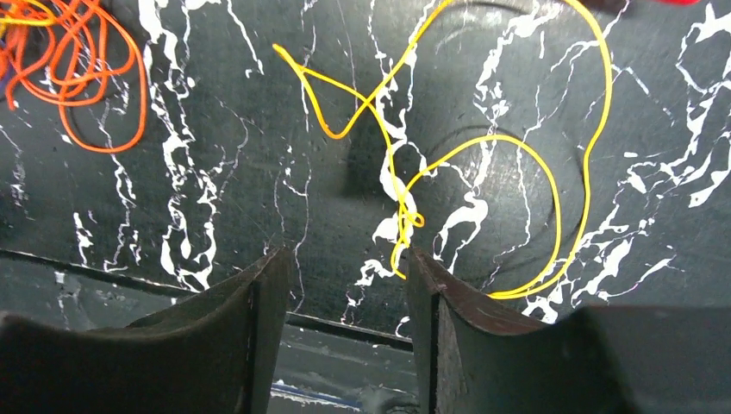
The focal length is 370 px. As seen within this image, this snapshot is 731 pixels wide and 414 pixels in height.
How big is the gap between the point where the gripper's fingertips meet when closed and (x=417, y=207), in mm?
82

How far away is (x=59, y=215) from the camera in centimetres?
25.8

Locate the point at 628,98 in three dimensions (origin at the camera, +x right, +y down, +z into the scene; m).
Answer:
(0.130, -0.055, 0.183)

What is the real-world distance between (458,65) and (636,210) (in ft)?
0.413

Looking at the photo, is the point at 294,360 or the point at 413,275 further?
the point at 294,360

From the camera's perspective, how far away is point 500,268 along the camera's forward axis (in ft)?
0.744

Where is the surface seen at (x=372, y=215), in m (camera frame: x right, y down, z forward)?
(0.004, 0.003, 0.225)

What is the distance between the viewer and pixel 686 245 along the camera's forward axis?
0.675 feet

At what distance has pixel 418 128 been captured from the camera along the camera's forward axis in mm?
202

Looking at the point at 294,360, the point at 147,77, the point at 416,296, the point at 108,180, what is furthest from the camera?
the point at 294,360

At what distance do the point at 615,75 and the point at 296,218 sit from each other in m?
0.186

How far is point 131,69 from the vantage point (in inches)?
8.32

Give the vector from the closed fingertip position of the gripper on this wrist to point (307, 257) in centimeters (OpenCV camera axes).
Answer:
(-3.0, 1.3, 9.4)

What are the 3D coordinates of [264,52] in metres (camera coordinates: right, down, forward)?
(-0.054, -0.085, 0.198)

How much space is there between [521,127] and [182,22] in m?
0.188

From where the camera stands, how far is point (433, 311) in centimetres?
9.5

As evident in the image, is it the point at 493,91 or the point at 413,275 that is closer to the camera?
the point at 413,275

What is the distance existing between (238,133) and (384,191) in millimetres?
92

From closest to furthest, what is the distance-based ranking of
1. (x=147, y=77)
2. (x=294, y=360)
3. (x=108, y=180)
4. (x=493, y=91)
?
(x=493, y=91)
(x=147, y=77)
(x=108, y=180)
(x=294, y=360)

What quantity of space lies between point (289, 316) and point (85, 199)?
159 millimetres

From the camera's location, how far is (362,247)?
234 millimetres

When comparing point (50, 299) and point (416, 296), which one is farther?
point (50, 299)

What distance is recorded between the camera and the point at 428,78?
0.630ft

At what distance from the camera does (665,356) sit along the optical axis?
31 millimetres

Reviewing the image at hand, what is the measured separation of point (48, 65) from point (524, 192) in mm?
285

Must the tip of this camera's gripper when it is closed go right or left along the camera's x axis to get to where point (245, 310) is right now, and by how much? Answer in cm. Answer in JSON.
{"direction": "left", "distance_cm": 2.2}

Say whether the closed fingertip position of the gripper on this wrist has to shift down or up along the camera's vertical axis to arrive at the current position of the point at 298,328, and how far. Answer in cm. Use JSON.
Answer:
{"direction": "down", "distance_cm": 6.7}
